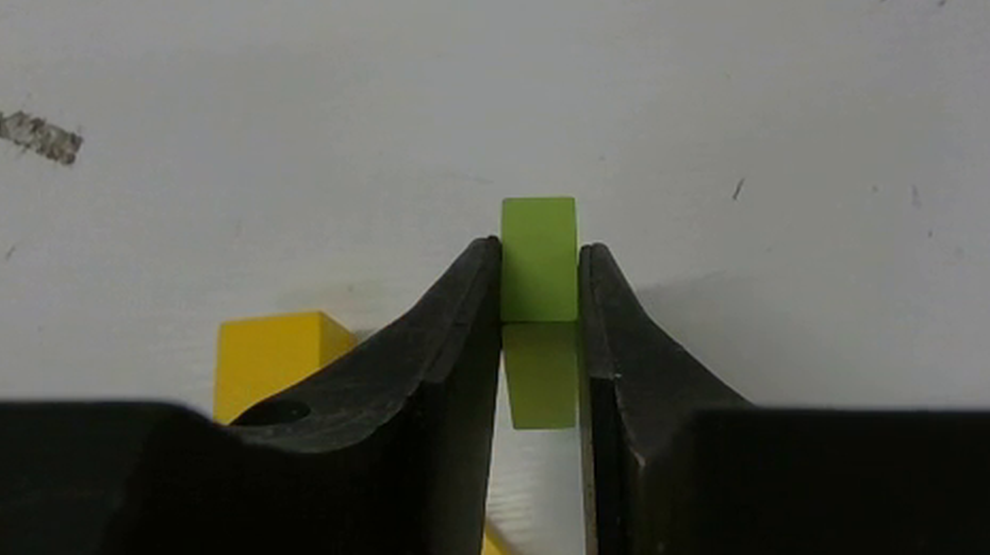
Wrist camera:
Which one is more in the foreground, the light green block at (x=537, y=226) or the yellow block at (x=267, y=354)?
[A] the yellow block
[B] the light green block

B

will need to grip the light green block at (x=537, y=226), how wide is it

12 mm.

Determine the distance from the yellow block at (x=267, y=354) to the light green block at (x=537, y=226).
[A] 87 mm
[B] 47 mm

A

